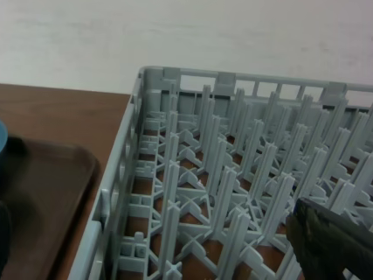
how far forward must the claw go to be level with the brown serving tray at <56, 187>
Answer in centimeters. Estimated 21.6 cm.
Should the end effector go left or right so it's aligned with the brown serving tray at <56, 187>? My answer: left.
